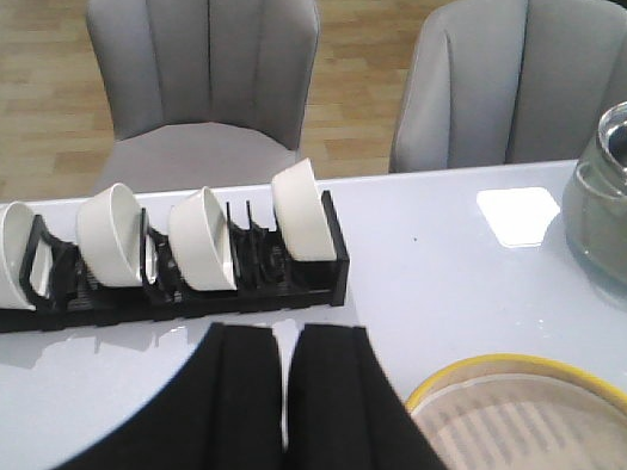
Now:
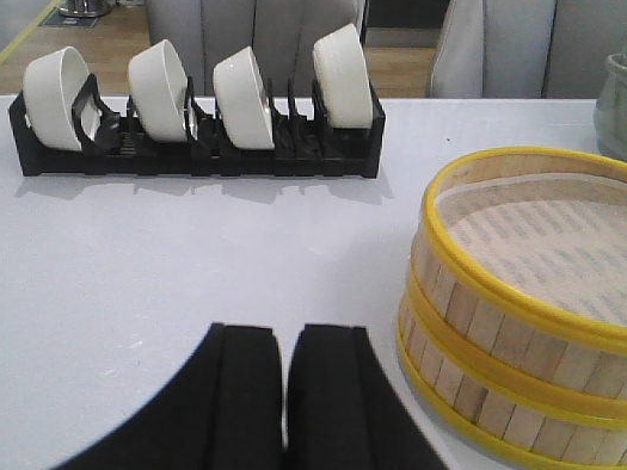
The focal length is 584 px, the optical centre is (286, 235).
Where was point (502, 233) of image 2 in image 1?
[469, 462]
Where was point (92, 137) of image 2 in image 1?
[44, 290]
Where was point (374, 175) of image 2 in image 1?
[341, 303]
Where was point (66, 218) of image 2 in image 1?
[26, 400]
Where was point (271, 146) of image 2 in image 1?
[232, 286]
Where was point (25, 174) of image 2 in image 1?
out of view
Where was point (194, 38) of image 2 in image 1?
[145, 56]
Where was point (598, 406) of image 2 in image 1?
out of view
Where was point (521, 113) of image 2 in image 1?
[487, 189]
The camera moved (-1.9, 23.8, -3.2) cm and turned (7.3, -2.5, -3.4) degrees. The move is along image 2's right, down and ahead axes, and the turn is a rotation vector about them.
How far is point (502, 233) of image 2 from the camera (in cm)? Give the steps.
In image 1: (469, 462)
Lens distortion: small
Without the rotation = (469, 462) rotated by (-7.3, 2.5, 3.4) degrees = (493, 569)
Shift in y = 569 - 233 = 336 px
Pixels from centre = 569 - 235 = 334 px
Depth = (focal length × move down - pixels from centre × move ahead) / shift = (584 × 23.8 - 334 × (-3.2)) / 336 = (13899.2 - (-1068.8)) / 336 = 14968 / 336 = 44.5 cm
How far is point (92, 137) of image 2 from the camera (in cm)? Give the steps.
In image 1: (44, 290)
Lens distortion: small
Without the rotation = (44, 290) rotated by (-7.3, 2.5, 3.4) degrees = (64, 351)
Shift in y = 351 - 137 = 214 px
Pixels from centre = 351 - 235 = 116 px
Depth = (focal length × move down - pixels from centre × move ahead) / shift = (584 × 23.8 - 116 × (-3.2)) / 214 = (13899.2 - (-371.2)) / 214 = 14270.4 / 214 = 66.7 cm
